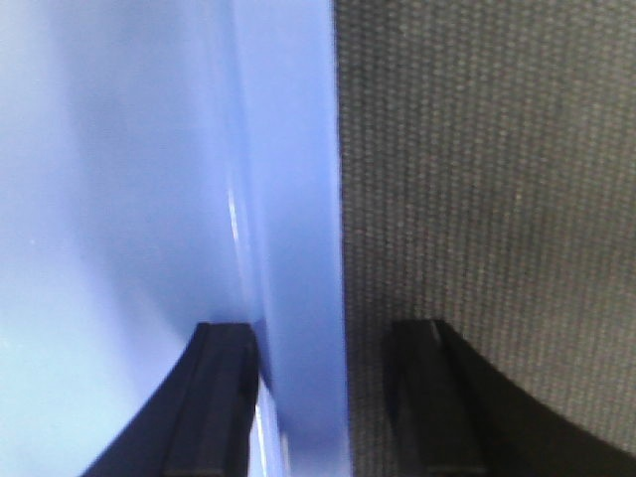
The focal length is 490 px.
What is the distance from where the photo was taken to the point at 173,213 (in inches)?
4.28

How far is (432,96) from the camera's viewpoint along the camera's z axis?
0.10 metres

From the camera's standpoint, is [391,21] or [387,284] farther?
[387,284]

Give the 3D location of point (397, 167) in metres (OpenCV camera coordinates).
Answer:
(0.018, -0.012, 0.110)

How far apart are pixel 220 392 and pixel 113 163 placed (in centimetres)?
5.3

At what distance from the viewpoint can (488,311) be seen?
0.400 feet

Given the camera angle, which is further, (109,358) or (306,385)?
(109,358)

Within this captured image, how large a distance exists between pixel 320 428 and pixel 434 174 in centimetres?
6.0

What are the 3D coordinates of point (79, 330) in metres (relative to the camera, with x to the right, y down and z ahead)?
(-0.057, 0.026, 0.120)

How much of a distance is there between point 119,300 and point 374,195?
0.06 metres

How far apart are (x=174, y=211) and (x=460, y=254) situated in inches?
2.62

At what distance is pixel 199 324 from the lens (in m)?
0.10

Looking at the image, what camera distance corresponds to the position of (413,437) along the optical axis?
0.08m

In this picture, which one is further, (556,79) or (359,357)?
(359,357)

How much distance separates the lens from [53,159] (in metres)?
0.10

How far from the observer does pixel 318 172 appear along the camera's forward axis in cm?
8.6

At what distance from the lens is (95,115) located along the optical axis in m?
0.10

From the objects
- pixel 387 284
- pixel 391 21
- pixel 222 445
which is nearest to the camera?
pixel 222 445

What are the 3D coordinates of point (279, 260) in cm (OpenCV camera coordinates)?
(-0.7, 0.7, 9.2)

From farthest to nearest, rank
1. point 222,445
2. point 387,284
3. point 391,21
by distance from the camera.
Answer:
point 387,284, point 391,21, point 222,445

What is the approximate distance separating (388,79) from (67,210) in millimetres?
75

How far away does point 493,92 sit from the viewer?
0.10 metres

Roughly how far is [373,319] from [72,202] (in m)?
0.07
